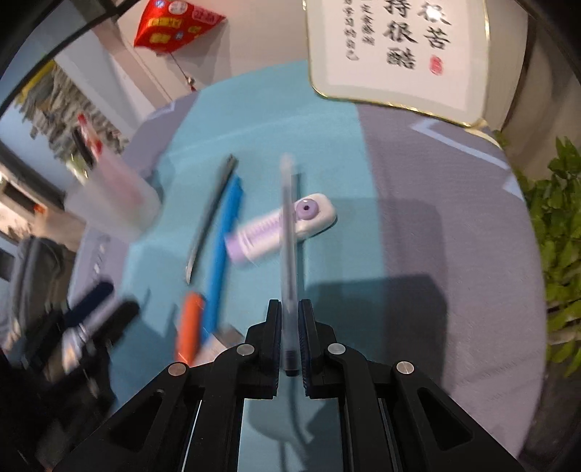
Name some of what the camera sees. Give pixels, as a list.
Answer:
- clear pen (289,232)

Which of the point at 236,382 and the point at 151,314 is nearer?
the point at 236,382

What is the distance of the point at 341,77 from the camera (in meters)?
0.181

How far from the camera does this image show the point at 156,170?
24.8cm

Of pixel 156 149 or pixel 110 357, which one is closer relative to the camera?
pixel 110 357

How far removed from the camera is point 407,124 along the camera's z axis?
0.168m

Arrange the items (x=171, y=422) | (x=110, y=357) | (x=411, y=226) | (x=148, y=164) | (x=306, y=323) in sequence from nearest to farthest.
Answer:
1. (x=171, y=422)
2. (x=306, y=323)
3. (x=411, y=226)
4. (x=110, y=357)
5. (x=148, y=164)

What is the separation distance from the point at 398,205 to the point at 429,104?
128 millimetres

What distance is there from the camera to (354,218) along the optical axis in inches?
5.93

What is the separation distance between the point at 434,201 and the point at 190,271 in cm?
19.7

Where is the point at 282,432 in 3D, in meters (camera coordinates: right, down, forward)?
(-0.004, 0.118, 0.108)

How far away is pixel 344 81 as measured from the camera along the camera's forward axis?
0.183 m

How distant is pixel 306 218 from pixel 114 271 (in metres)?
0.231

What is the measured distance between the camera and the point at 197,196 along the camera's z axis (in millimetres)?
202

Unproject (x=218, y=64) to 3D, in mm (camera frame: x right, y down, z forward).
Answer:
(-188, -491, 427)

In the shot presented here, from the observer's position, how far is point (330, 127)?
189 mm

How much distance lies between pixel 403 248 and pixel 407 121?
0.136m

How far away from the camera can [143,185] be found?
0.634 feet
